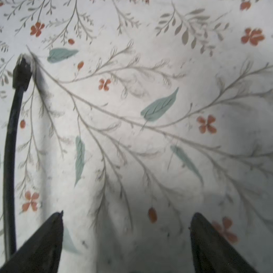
| left-right and up-down from the gripper axis to the black plug near [22, 73] | left: 9 centimeters and up: 5 centimeters |
| depth reading for the black plug near [22, 73] | 16 centimeters |
